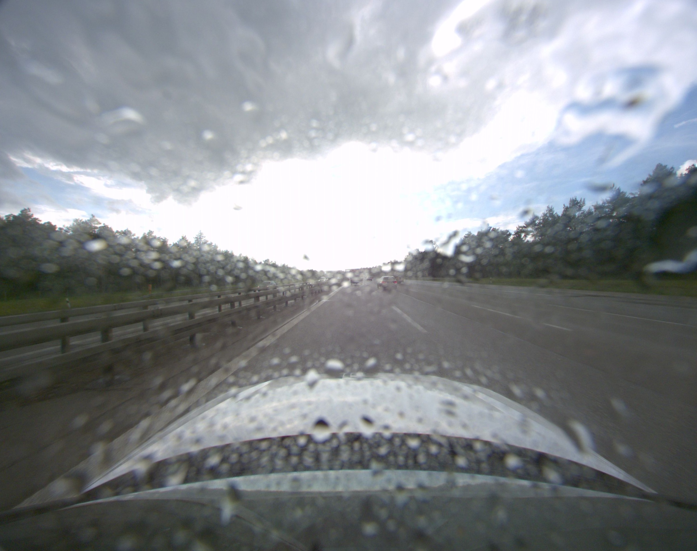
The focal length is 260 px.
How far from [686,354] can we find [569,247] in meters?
43.4

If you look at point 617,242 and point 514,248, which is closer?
point 617,242

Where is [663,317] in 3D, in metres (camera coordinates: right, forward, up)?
(10.25, 8.61, -1.43)

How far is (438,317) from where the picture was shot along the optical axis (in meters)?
9.15

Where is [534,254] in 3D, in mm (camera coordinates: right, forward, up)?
(32892, 47275, 3445)

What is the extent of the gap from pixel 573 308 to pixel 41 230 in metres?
69.0

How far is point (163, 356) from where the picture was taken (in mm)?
5195

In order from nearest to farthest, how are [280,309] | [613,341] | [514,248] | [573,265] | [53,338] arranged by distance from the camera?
1. [53,338]
2. [613,341]
3. [280,309]
4. [573,265]
5. [514,248]

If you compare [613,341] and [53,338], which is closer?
[53,338]

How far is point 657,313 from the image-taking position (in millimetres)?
9433

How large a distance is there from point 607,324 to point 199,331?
35.6 ft

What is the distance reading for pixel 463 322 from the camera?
811 centimetres

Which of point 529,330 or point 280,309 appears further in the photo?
point 280,309

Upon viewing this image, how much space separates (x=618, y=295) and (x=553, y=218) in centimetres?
3570

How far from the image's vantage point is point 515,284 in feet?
112

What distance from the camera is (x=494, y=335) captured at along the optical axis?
640 cm

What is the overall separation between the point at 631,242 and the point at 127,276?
3333 inches

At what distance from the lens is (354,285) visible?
4193 centimetres

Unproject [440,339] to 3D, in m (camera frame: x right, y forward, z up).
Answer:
(2.06, 6.15, -1.52)

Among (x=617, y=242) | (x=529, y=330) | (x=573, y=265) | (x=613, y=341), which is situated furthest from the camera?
(x=573, y=265)

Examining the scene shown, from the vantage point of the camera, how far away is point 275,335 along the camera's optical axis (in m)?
6.79

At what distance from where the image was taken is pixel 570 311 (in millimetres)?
10134

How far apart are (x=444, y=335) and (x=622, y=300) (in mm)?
13181
